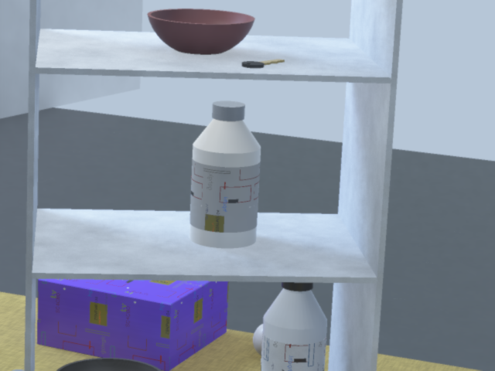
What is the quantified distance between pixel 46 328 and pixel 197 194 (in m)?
0.337

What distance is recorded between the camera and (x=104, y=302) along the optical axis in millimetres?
1679

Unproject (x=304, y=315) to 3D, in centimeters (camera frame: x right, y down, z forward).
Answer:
(5.3, 12.2, 149.0)

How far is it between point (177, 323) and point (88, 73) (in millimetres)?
419

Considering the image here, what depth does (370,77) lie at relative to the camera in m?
1.354

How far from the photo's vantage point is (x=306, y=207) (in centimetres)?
510.9

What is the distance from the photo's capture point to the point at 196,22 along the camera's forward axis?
1.479m

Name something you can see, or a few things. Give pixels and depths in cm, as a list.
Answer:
- bottle (294, 331): 148.5 cm
- key (260, 63): 137.4 cm

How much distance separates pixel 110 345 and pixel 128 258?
0.949 ft

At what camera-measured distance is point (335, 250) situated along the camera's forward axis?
147.7 cm

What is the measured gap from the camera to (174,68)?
4.425 feet

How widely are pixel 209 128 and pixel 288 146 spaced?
451.7cm

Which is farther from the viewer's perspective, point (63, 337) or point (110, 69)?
point (63, 337)

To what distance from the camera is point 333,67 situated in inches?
54.76

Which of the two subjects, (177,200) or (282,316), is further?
(177,200)

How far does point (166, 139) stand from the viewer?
5987mm

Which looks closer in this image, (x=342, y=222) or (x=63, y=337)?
(x=342, y=222)

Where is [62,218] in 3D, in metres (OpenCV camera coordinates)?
(-0.179, 0.032, 1.539)
